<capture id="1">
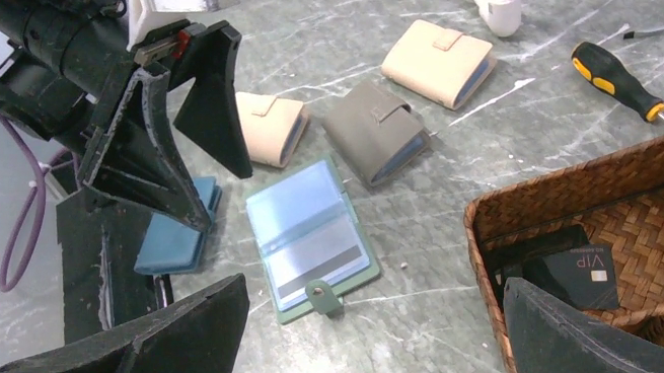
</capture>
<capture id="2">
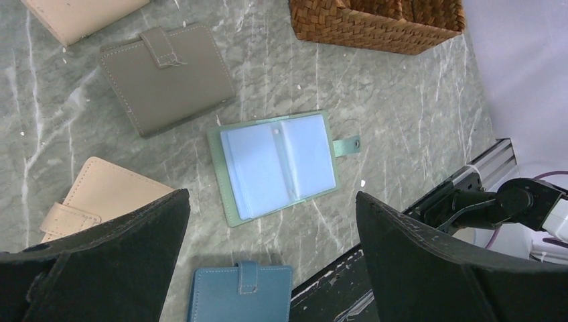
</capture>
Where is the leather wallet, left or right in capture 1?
right
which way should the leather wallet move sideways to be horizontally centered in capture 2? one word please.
right
